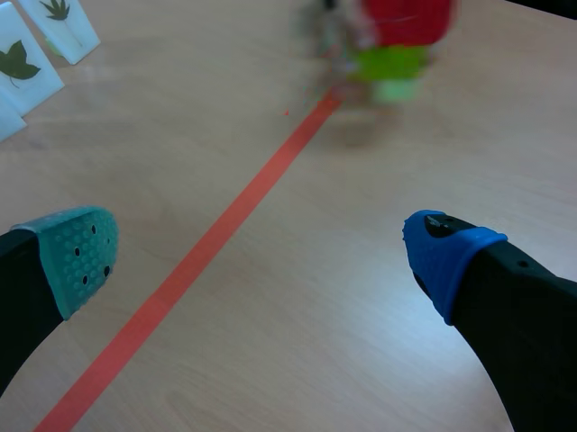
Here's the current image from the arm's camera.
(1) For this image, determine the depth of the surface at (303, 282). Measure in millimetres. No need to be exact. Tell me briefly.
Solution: Roughly 284mm.
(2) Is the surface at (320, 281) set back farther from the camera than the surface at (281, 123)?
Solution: No.
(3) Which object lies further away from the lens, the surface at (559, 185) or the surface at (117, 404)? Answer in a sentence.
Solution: It would be the surface at (559, 185).
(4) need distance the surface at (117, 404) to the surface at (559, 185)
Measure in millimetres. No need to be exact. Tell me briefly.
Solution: ~416mm
